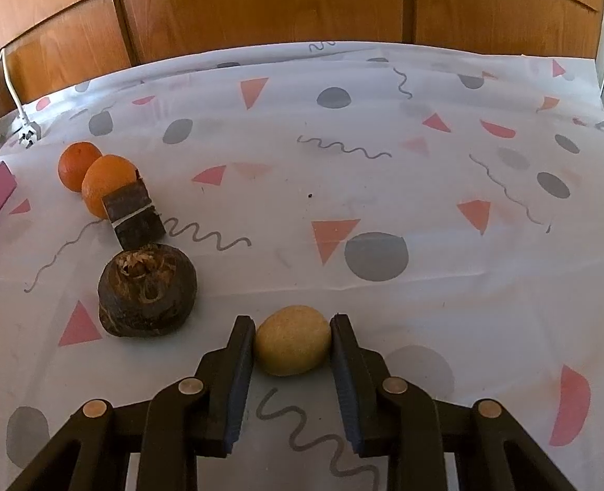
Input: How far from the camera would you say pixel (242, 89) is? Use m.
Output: around 0.252 metres
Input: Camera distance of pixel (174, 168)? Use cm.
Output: around 21.1 centimetres
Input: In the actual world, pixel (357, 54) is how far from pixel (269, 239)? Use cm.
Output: around 30.6 centimetres
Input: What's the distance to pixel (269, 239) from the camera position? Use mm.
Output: around 158 millimetres
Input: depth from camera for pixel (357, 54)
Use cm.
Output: around 34.0 centimetres
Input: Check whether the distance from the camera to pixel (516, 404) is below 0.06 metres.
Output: no
